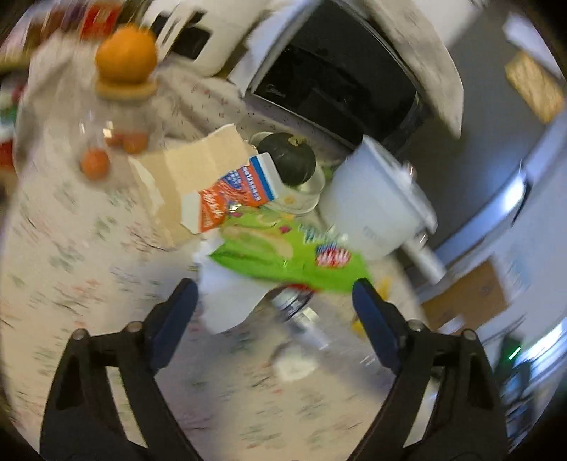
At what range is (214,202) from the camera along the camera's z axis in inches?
11.49

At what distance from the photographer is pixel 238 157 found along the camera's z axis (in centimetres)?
29.2

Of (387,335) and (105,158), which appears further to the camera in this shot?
(105,158)

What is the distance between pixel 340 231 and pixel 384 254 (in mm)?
121

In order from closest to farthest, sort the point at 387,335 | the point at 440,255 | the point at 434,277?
1. the point at 387,335
2. the point at 434,277
3. the point at 440,255

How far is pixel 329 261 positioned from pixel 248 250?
65 millimetres

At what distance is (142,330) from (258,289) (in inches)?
4.20

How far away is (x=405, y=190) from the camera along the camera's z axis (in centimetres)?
30.5

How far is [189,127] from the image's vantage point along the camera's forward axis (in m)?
0.388

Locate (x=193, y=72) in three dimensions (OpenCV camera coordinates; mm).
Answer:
(-163, -303, 339)

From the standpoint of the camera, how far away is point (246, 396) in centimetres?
16.9

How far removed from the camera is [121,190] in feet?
0.745

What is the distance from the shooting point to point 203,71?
357mm

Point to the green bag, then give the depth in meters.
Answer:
(284,259), 0.158 meters

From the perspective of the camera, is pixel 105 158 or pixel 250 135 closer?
pixel 105 158

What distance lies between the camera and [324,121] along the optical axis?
1.400ft

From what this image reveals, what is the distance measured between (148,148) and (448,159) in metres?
0.817

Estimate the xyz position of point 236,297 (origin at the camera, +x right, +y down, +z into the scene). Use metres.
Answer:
(-0.031, 0.060, 0.168)
